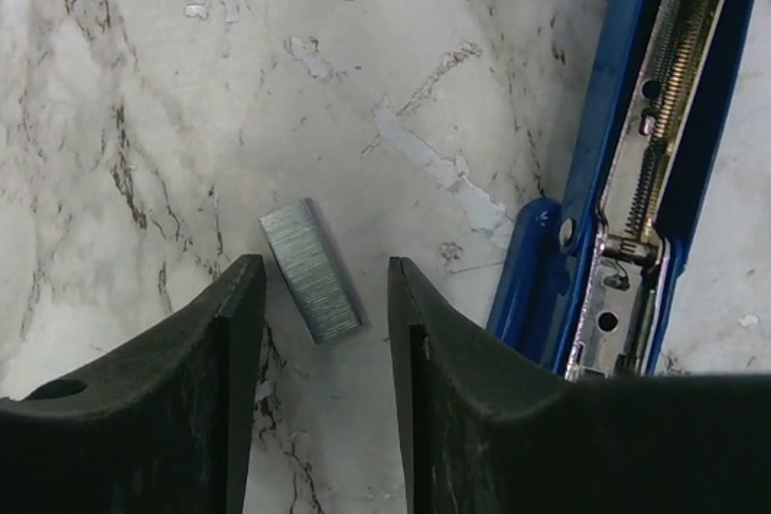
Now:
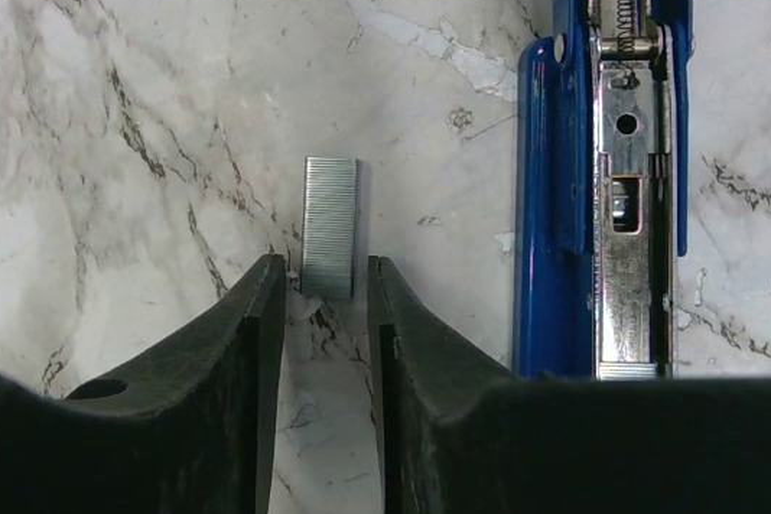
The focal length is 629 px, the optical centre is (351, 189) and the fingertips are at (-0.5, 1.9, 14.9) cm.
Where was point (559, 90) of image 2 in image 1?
[553, 261]
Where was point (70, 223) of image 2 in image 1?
[34, 247]
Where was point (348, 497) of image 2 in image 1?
out of view
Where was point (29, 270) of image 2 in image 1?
out of view
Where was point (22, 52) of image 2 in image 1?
[29, 61]
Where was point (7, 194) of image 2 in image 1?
out of view
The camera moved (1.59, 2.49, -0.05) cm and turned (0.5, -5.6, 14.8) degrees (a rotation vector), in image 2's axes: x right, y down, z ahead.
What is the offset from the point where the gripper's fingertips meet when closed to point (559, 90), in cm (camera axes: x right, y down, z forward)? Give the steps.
In image 1: (553, 261)
Lens distortion: small
With the camera's turn undone = (553, 261) rotated by (-0.5, 5.6, -14.8) degrees = (636, 205)
Parallax in y = 205 − 90 = 115 px
Pixels from centre = 205 − 189 = 16 px
Depth = (focal length × move down − pixels from centre × move ahead) ÷ parallax = (629 × 2.49 − 16 × (-0.05)) ÷ 115 = (1566.21 − (-0.8)) ÷ 115 = 1567.01 ÷ 115 = 13.6 cm
Right of the camera = (x − centre x) × depth ÷ focal length = (559 − 351) × 13.6 ÷ 629 = 4.5 cm
Down from the camera = (y − centre y) × depth ÷ focal length = (90 − 189) × 13.6 ÷ 629 = -2.1 cm
From the fingertips = (right, down, depth) − fingertips = (4.5, -2.1, 13.6) − (-0.5, 1.9, 14.9) = (5.0, -4.0, -1.3) cm
Between the fingers? no
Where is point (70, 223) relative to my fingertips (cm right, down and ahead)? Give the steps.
In image 1: (34, 247)
Lens distortion: small
With the camera's turn undone = (34, 247) rotated by (-0.5, 5.6, -14.8) degrees = (131, 318)
Parallax in y = 318 − 223 = 95 px
Pixels from centre = 318 − 189 = 129 px
Depth = (focal length × move down − pixels from centre × move ahead) ÷ parallax = (629 × 2.49 − 129 × (-0.05)) ÷ 95 = (1566.21 − (-6.45)) ÷ 95 = 1572.66 ÷ 95 = 16.6 cm
Right of the camera = (x − centre x) × depth ÷ focal length = (70 − 351) × 16.6 ÷ 629 = -7.4 cm
Down from the camera = (y − centre y) × depth ÷ focal length = (223 − 189) × 16.6 ÷ 629 = 0.9 cm
From the fingertips = (right, down, depth) − fingertips = (-7.4, 0.9, 16.6) − (-0.5, 1.9, 14.9) = (-6.9, -1.0, 1.7) cm
Between the fingers? no
